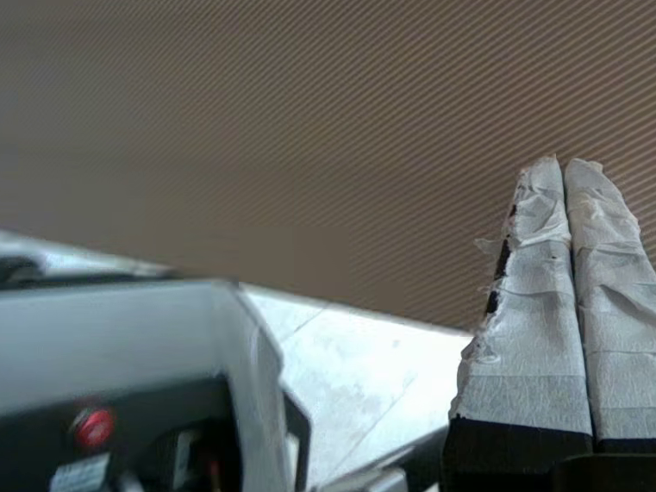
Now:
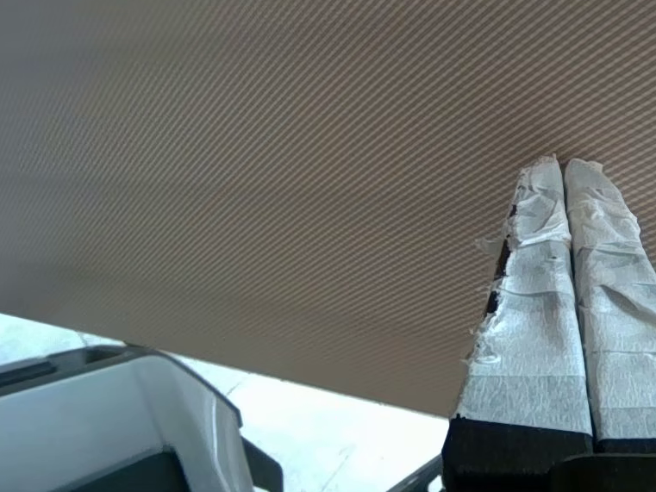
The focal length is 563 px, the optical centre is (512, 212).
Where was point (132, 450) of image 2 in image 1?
[192, 367]
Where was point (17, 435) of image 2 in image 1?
[106, 329]
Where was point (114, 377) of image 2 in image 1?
[185, 297]
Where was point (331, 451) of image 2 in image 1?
[345, 434]
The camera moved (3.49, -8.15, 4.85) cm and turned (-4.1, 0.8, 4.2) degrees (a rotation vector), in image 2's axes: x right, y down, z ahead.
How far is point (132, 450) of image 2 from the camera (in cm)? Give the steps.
Match in image 1: (192, 367)
Lens distortion: small
Without the rotation = (192, 367) rotated by (4.1, -0.8, -4.2) degrees = (198, 348)
Parallax in y = 348 - 450 = -102 px
Pixels from centre = 348 - 212 = 136 px
Depth = (focal length × move down - pixels from centre × move ahead) / parallax = (563 × (-8.15) - 136 × 4.85) / (-102) = (-4588.45 - 659.6) / (-102) = -5248.05 / (-102) = 51.5 cm
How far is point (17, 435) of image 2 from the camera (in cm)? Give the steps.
Match in image 1: (106, 329)
Lens distortion: small
Without the rotation = (106, 329) rotated by (4.1, -0.8, -4.2) degrees = (108, 318)
Parallax in y = 318 - 435 = -117 px
Pixels from centre = 318 - 212 = 106 px
Depth = (focal length × move down - pixels from centre × move ahead) / parallax = (563 × (-8.15) - 106 × 4.85) / (-117) = (-4588.45 - 514.1) / (-117) = -5102.55 / (-117) = 43.6 cm
